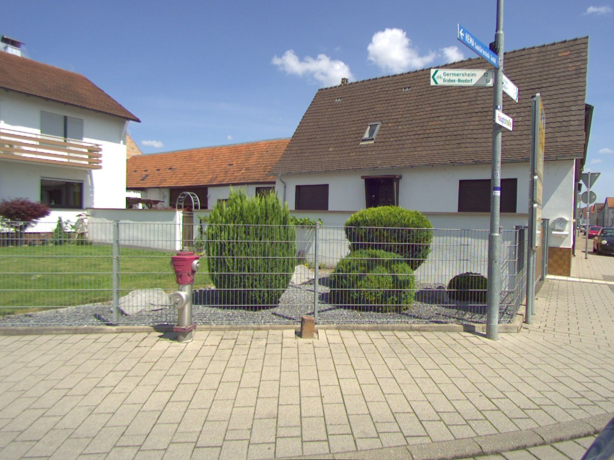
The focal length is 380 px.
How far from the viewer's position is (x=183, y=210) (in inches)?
624

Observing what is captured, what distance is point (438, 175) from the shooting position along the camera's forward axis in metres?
13.2

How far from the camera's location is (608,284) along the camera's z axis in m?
9.38

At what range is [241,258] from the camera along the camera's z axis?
5.49 metres

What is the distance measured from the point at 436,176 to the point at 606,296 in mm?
6513

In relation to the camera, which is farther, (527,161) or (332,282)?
(527,161)

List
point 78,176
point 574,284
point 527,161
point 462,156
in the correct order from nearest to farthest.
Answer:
point 574,284 < point 527,161 < point 462,156 < point 78,176

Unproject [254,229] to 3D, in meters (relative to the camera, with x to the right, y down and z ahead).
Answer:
(-0.76, -0.01, 5.61)

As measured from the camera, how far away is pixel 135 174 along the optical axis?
98.4 ft

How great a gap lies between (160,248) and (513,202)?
1253cm

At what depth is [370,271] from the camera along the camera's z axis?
594 cm

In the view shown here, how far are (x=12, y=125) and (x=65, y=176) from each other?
2709 mm

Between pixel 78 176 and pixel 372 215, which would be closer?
pixel 372 215

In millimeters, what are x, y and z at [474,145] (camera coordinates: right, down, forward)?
(5714, -2790, 12756)

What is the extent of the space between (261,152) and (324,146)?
7534mm

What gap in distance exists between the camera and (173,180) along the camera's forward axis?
26273 millimetres

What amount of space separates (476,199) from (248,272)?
9.73m

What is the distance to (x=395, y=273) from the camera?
5973mm

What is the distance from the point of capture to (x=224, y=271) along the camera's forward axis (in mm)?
4906

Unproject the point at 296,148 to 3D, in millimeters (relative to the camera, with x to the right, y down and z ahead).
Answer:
(-512, -3738, 18027)

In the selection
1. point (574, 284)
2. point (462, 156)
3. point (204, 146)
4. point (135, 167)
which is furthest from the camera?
point (135, 167)

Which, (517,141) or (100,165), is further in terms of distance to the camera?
(100,165)

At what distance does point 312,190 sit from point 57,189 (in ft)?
47.6
